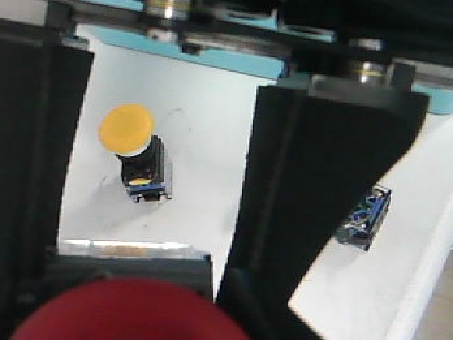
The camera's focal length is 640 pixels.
Does the yellow button at <126, 129> measure less than 7.6 centimetres from side to side?

Yes

distance from camera to the yellow button at <126, 129>? Use a full sentence.

The distance between the lens and the yellow button at <126, 129> is 40.9 centimetres.

